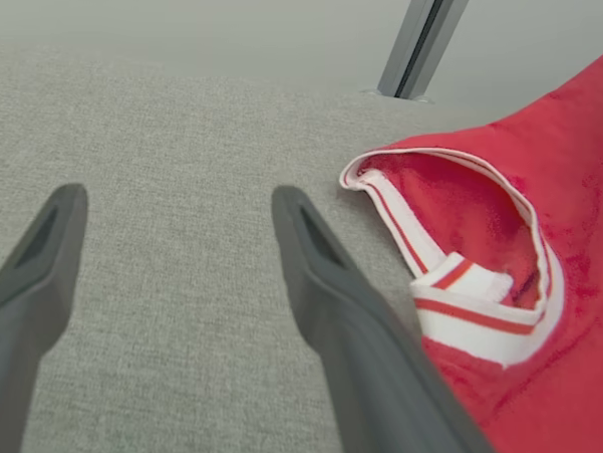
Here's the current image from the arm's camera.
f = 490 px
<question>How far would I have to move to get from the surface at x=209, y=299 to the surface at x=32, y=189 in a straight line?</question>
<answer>10.5 centimetres</answer>
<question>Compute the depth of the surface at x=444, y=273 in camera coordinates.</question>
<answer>22.0 centimetres</answer>
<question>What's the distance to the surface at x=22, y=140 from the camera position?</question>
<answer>24.9 centimetres</answer>
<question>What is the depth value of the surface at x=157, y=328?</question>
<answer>18.4 centimetres</answer>
